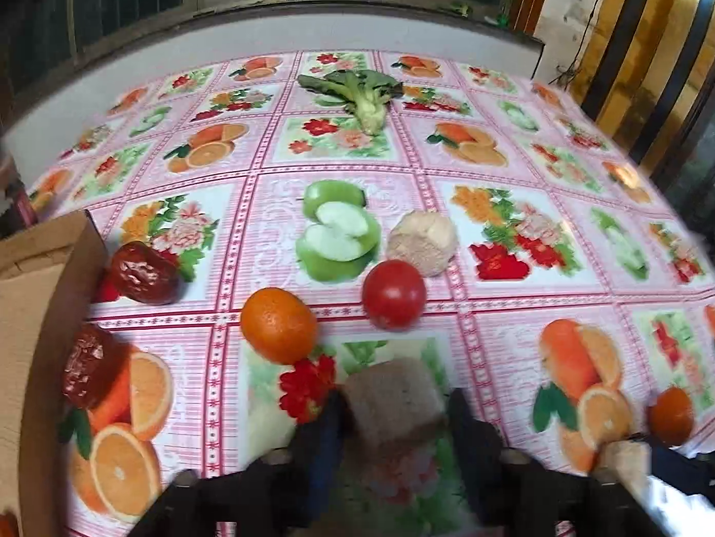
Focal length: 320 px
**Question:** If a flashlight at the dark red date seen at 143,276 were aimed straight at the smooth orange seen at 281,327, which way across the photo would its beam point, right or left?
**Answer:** Right.

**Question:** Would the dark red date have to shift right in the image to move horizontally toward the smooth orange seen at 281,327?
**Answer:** Yes.

